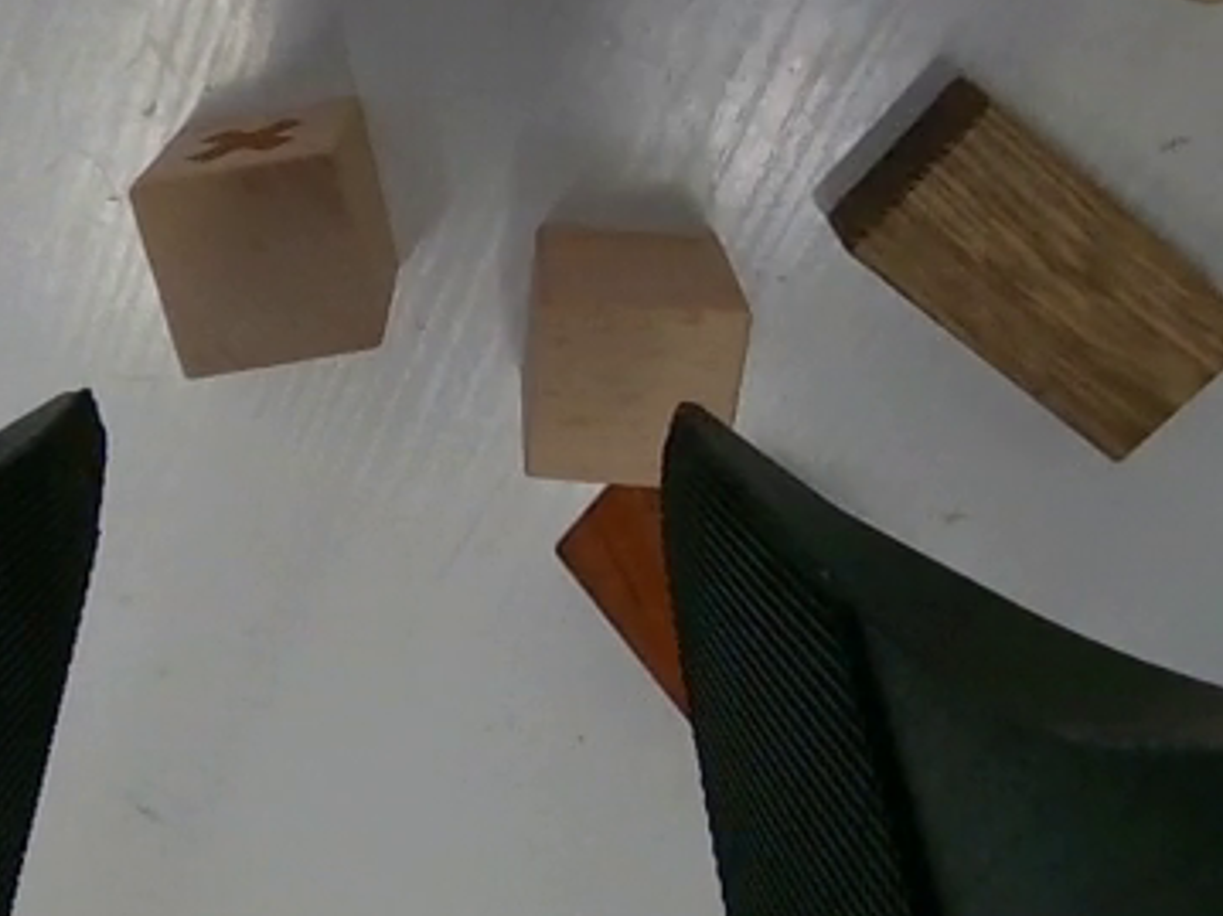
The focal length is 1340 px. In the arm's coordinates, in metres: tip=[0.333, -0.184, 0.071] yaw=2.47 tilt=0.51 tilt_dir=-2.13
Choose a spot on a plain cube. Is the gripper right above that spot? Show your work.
Plain cube: pixel (635, 345)
Going straight down, the gripper lands at: (422, 216)
Gap right in the picture ~ 0.032 m
Gap up in the picture ~ -0.009 m
Picture right, in the arm's axes = (cos(yaw), sin(yaw)) = (cos(2.47), sin(2.47)) = (-0.783, 0.622)
Picture up, in the arm's axes = (-sin(yaw), cos(yaw)) = (-0.622, -0.783)
Move = gap right * picture right + gap up * picture up = 0.032 * (-0.783, 0.622) + (-0.009) * (-0.622, -0.783) = (-0.019, 0.027) m
New position = tip + move = (0.333, -0.184) + (-0.019, 0.027) = (0.314, -0.157) m
Distance to move = sqrt((-0.019)**2 + 0.027**2) = 0.033 m
Lined up (within 0.02 m)? 0.033 >= 0.02, so no
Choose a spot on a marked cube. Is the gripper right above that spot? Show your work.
Marked cube: pixel (264, 233)
Going straight down, the gripper lands at: (422, 216)
Gap right in the picture ~ -0.020 m
Gap up in the picture ~ 0.007 m
Picture right, in the arm's axes = (cos(yaw), sin(yaw)) = (cos(2.47), sin(2.47)) = (-0.783, 0.622)
Picture up, in the arm's axes = (-sin(yaw), cos(yaw)) = (-0.622, -0.783)
Move = gap right * picture right + gap up * picture up = -0.020 * (-0.783, 0.622) + 0.007 * (-0.622, -0.783) = (0.011, -0.018) m
New position = tip + move = (0.333, -0.184) + (0.011, -0.018) = (0.344, -0.202) m
Distance to move = sqrt(0.011**2 + (-0.018)**2) = 0.021 m
Lined up (within 0.02 m)? 0.021 >= 0.02, so no
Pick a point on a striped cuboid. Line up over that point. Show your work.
Striped cuboid: pixel (1044, 267)
Going straight down, the gripper lands at: (422, 216)
Gap right in the picture ~ 0.094 m
Gap up in the picture ~ -0.001 m
Picture right, in the arm's axes = (cos(yaw), sin(yaw)) = (cos(2.47), sin(2.47)) = (-0.783, 0.622)
Picture up, in the arm's axes = (-sin(yaw), cos(yaw)) = (-0.622, -0.783)
Move = gap right * picture right + gap up * picture up = 0.094 * (-0.783, 0.622) + (-0.001) * (-0.622, -0.783) = (-0.073, 0.059) m
New position = tip + move = (0.333, -0.184) + (-0.073, 0.059) = (0.260, -0.125) m
Distance to move = sqrt((-0.073)**2 + 0.059**2) = 0.094 m
Lined up before the move (within 0.02 m)? 0.094 >= 0.02, so no
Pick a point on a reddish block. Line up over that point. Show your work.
Reddish block: pixel (621, 583)
Going straight down, the gripper lands at: (422, 216)
Gap right in the picture ~ 0.036 m
Gap up in the picture ~ -0.062 m
Picture right, in the arm's axes = (cos(yaw), sin(yaw)) = (cos(2.47), sin(2.47)) = (-0.783, 0.622)
Picture up, in the arm's axes = (-sin(yaw), cos(yaw)) = (-0.622, -0.783)
Move = gap right * picture right + gap up * picture up = 0.036 * (-0.783, 0.622) + (-0.062) * (-0.622, -0.783) = (0.010, 0.071) m
New position = tip + move = (0.333, -0.184) + (0.010, 0.071) = (0.343, -0.113) m
Distance to move = sqrt(0.010**2 + 0.071**2) = 0.072 m
Lined up before the move (within 0.02 m)? 0.072 >= 0.02, so no
